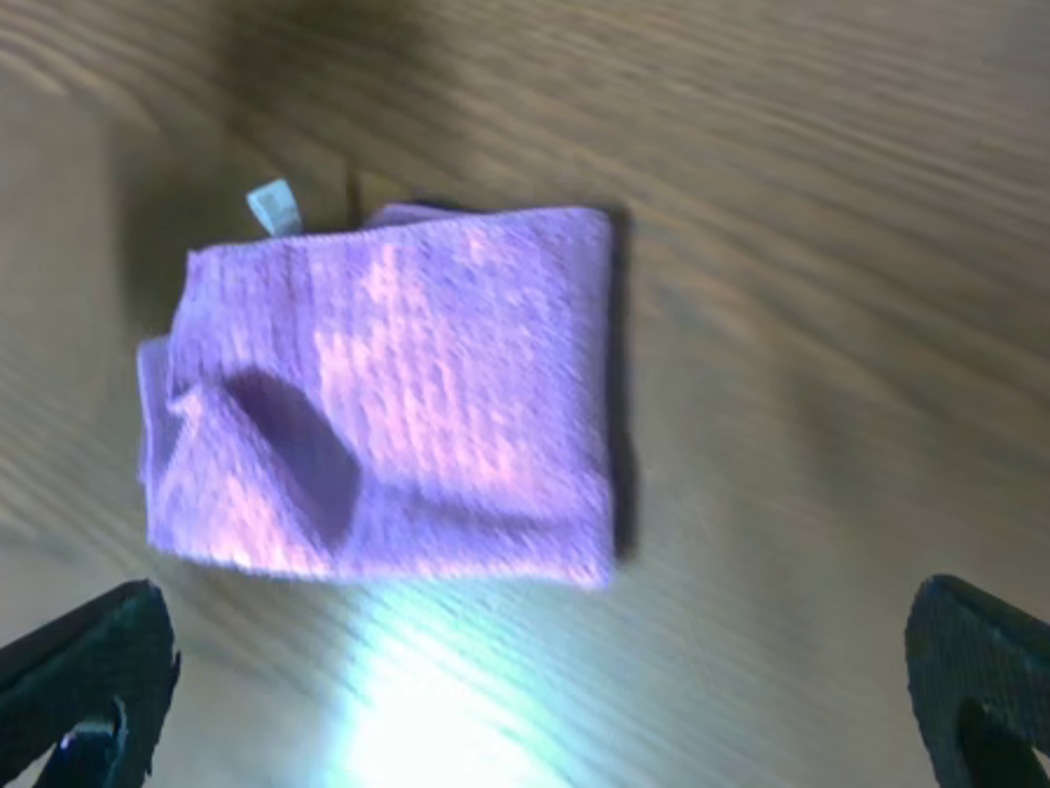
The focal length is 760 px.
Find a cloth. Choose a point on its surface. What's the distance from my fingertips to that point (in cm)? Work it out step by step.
Where the fingertips would meet: at (525, 643), depth: about 9.5 cm
Cloth: at (375, 370), depth: about 25.6 cm
Ahead = object depth - fingertip depth = 25.6 - 9.5 = 16.1 cm
Right of the fingertips: about -5.1 cm
Down from the fingertips: about -3.3 cm
Total distance = sqrt(ahead^2 + right^2 + down^2) = sqrt(16.1^2 + (-5.1)^2 + (-3.3)^2) = 17.2 cm
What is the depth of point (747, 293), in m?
0.27
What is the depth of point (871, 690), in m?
0.24
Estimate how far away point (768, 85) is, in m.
0.28
